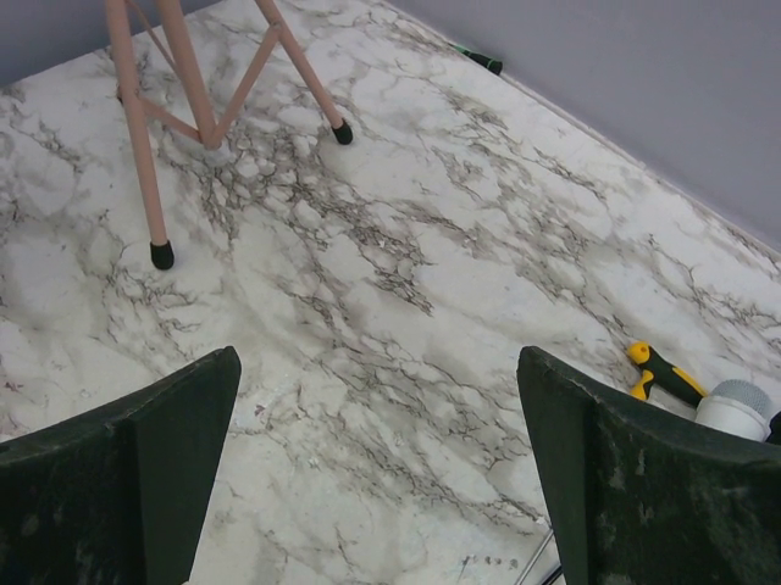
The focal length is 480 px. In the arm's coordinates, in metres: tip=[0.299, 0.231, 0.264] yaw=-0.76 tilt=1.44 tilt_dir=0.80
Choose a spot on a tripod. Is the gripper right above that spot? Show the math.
Tripod: at (210, 131)
Going straight down, the gripper lands at: (360, 499)
Error right in the picture ≈ -0.159 m
Error up in the picture ≈ 0.324 m
Picture right, in the arm's axes = (cos(yaw), sin(yaw)) = (cos(-0.76), sin(-0.76)) = (0.725, -0.689)
Picture up, in the arm's axes = (-sin(yaw), cos(yaw)) = (0.689, 0.725)
Move = error right * picture right + error up * picture up = -0.159 * (0.725, -0.689) + 0.324 * (0.689, 0.725) = (0.108, 0.344) m
Goal = tip + move = (0.299, 0.231) + (0.108, 0.344) = (0.407, 0.575) m
Length of the move = sqrt(0.108^2 + 0.344^2) = 0.361 m
Lined up (within 0.02 m)? 0.361 >= 0.02, so no
